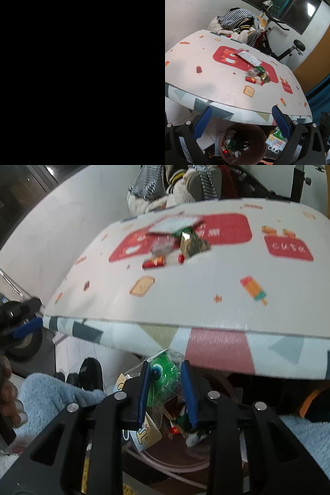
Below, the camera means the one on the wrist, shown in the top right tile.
How far apart, point to point, are the gold-and-green wrapper located at (264, 75) and the red stick packet located at (253, 80)?
2.7in
30in — is the gold-and-green wrapper located at (264, 75) closer than that to the camera?
yep
If I'm looking through this camera, how far away is the brown trash bin located at (254, 128)?
14.7in
Who's closer to the camera, the red stick packet located at (253, 80) or the tablecloth located at (191, 76)?
the tablecloth
Find the depth of the cartoon backing card located at (276, 144).
6.4in
Who's farther from the camera here, the flat label-covered packet located at (249, 58) or pixel (220, 116)?
the flat label-covered packet located at (249, 58)
Tell me the distance between the tablecloth located at (191, 76) and the flat label-covered packet located at (249, 58).
12.3in
